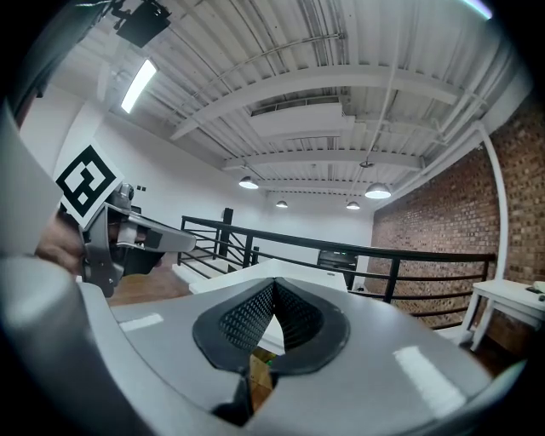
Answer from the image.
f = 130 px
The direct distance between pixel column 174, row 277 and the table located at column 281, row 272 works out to 1.94 metres.
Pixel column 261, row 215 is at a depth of 6.51 metres.
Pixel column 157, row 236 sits 0.12 metres from the camera.
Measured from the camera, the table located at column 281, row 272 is 0.80 metres away.
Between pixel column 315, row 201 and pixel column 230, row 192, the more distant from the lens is pixel column 315, row 201.
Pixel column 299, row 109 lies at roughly 1.47 metres from the camera.
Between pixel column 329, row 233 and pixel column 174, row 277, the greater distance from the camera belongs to pixel column 329, row 233.
